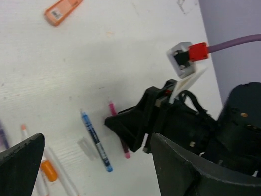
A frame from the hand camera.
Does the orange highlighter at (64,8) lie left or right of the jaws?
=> left
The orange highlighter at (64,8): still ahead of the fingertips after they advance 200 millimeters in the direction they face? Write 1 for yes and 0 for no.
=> 1
